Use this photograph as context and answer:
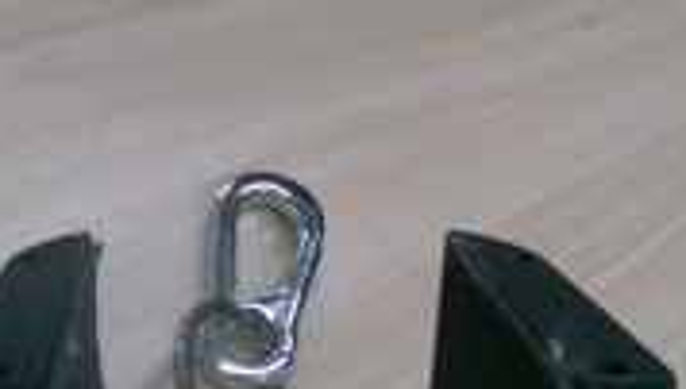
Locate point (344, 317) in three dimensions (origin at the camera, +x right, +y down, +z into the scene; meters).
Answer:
(0.000, 0.026, 0.175)

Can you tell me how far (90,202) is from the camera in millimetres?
160

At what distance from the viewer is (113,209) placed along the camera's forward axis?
16.1 centimetres

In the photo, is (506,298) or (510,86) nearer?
(506,298)

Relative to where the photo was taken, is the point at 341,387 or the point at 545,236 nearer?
the point at 341,387

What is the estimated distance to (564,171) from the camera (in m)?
0.235

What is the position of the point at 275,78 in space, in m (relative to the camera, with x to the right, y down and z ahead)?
(-0.017, -0.027, 0.202)

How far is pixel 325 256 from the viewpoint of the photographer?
0.595 feet

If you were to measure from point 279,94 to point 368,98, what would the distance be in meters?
0.025

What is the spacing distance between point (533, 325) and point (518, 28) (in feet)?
0.621

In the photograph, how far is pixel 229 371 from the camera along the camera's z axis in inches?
5.97

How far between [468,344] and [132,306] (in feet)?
0.253

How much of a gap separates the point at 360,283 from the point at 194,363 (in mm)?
44

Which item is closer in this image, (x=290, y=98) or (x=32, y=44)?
(x=32, y=44)

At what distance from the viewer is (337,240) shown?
18.5 centimetres

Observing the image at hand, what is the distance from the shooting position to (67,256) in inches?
3.67

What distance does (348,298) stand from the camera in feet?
0.584

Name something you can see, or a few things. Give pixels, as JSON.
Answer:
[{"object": "key ring", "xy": [248, 313]}]
